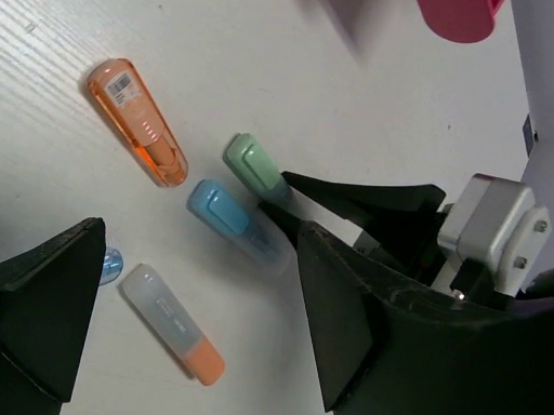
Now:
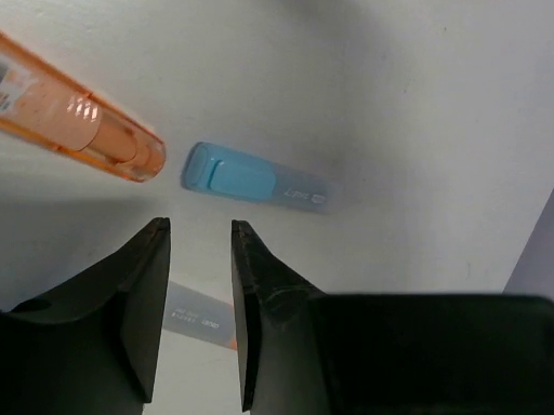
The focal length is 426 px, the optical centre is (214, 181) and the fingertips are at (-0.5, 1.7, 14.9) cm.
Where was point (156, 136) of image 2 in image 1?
[185, 159]
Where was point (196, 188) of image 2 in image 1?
[196, 207]
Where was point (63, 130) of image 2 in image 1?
[140, 129]
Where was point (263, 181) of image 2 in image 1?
[241, 218]
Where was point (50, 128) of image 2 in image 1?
[135, 125]
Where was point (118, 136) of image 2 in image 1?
[166, 148]
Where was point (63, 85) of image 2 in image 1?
[151, 104]
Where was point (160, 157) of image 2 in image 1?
[184, 174]
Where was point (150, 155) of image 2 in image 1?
[179, 169]
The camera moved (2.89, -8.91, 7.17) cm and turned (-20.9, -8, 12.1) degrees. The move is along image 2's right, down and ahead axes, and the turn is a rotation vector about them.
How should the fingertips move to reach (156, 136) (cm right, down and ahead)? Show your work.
Match in image 1: (185, 159)
Lens distortion: small
Without the rotation = (185, 159) rotated by (20.9, 8, -12.1) degrees = (223, -5)
Parallax in y = -5 - 136 = -141 px
Pixels from centre = -5 - 181 = -186 px
Depth = (focal length * move down - pixels from centre * move ahead) / parallax = (426 * (-8.91) - (-186) * 7.17) / (-141) = (-3795.66 - (-1333.62)) / (-141) = -2462.04 / (-141) = 17.5 cm
Right of the camera = (x - centre x) * depth / focal length = (156 - 214) * 17.5 / 426 = -2.4 cm
Down from the camera = (y - centre y) * depth / focal length = (136 - 181) * 17.5 / 426 = -1.8 cm
Offset = (right, down, depth) - fingertips = (-2.4, -1.8, 17.5) - (-0.5, 1.7, 14.9) = (-1.9, -3.5, 2.6) cm
Between the fingers? no
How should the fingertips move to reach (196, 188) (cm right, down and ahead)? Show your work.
Match in image 1: (196, 207)
Lens distortion: small
Without the rotation = (196, 207) rotated by (20.9, 8, -12.1) degrees = (245, 45)
Parallax in y = 45 - 188 = -143 px
Pixels from centre = 45 - 181 = -136 px
Depth = (focal length * move down - pixels from centre * move ahead) / parallax = (426 * (-8.91) - (-136) * 7.17) / (-143) = (-3795.66 - (-975.12)) / (-143) = -2820.54 / (-143) = 19.7 cm
Right of the camera = (x - centre x) * depth / focal length = (196 - 214) * 19.7 / 426 = -0.8 cm
Down from the camera = (y - centre y) * depth / focal length = (188 - 181) * 19.7 / 426 = 0.3 cm
Offset = (right, down, depth) - fingertips = (-0.8, 0.3, 19.7) - (-0.5, 1.7, 14.9) = (-0.3, -1.4, 4.8) cm
Between the fingers? no
